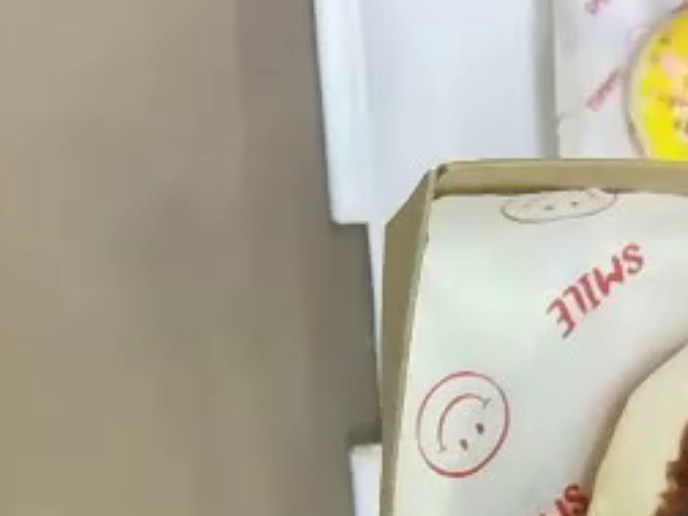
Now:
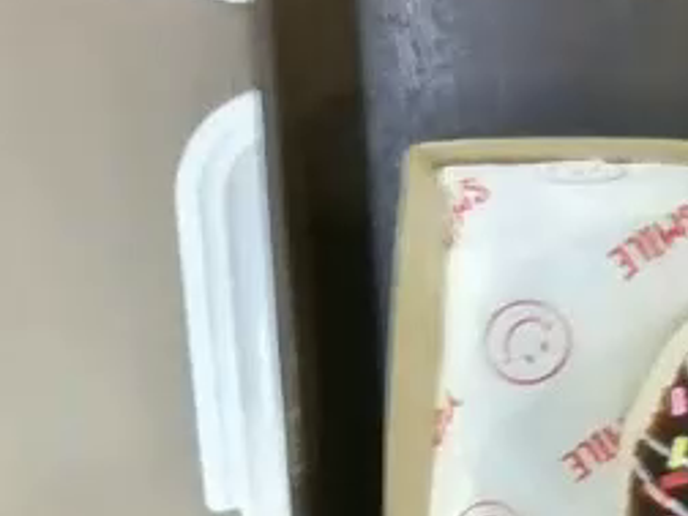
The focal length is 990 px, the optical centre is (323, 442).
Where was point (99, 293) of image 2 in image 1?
[207, 23]
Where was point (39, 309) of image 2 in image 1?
[138, 44]
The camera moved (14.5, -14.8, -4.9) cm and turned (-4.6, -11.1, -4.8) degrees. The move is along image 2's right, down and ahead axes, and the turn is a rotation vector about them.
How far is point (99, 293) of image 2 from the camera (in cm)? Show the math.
Match in image 1: (207, 23)
Lens distortion: too large to triangulate
Estimated depth ≈ 43.9 cm
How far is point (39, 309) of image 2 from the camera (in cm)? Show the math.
Match in image 1: (138, 44)
Lens distortion: too large to triangulate
Estimated depth ≈ 44.5 cm
